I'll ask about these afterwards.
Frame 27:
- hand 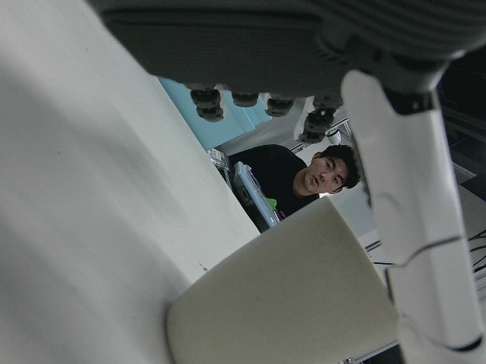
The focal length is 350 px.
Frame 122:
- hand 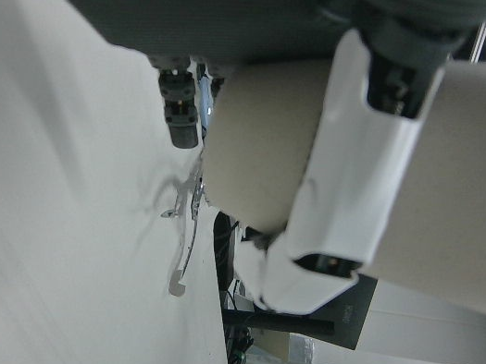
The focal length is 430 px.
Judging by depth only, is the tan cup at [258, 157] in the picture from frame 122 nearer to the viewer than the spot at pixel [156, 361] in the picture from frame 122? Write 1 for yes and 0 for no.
1
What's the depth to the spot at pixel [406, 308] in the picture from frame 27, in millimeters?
around 93 mm
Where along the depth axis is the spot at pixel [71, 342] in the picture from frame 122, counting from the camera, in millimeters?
around 333 mm
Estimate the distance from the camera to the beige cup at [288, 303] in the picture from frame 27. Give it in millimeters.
around 150 mm
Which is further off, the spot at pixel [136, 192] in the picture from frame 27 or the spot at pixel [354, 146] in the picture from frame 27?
the spot at pixel [136, 192] in the picture from frame 27
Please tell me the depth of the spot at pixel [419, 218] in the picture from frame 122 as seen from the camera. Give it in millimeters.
around 88 mm
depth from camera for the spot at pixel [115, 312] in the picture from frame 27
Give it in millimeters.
around 152 mm
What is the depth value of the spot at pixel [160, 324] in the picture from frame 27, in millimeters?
around 180 mm
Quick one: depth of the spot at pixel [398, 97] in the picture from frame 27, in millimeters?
around 71 mm
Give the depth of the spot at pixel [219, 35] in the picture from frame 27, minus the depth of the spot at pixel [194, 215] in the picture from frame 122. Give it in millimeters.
-492 mm
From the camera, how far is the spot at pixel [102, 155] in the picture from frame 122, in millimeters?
around 354 mm
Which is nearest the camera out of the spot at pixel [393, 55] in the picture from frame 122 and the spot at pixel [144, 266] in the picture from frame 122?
the spot at pixel [393, 55] in the picture from frame 122
